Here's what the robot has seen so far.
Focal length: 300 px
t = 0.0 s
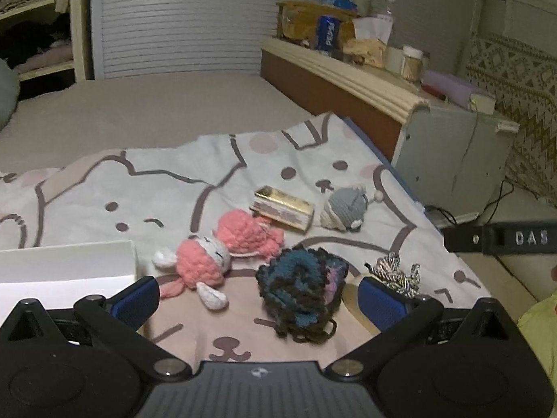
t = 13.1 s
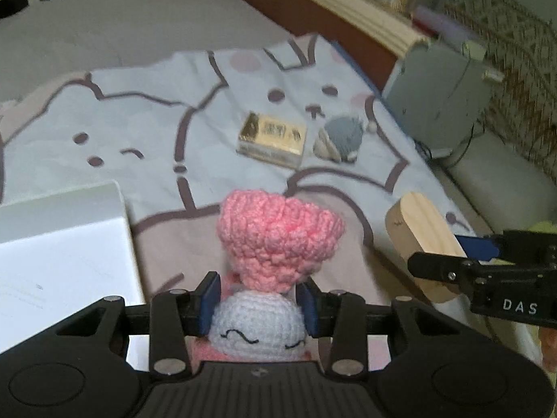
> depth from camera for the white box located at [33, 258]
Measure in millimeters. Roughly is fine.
217
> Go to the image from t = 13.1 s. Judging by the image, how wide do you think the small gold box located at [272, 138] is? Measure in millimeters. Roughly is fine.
71
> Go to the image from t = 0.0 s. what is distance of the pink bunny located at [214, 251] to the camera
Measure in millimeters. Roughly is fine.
290
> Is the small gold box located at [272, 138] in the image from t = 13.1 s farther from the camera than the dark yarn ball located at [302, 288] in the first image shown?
yes
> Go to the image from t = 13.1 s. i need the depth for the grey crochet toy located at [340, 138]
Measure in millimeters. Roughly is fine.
330
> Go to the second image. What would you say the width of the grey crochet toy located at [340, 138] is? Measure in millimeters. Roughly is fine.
53
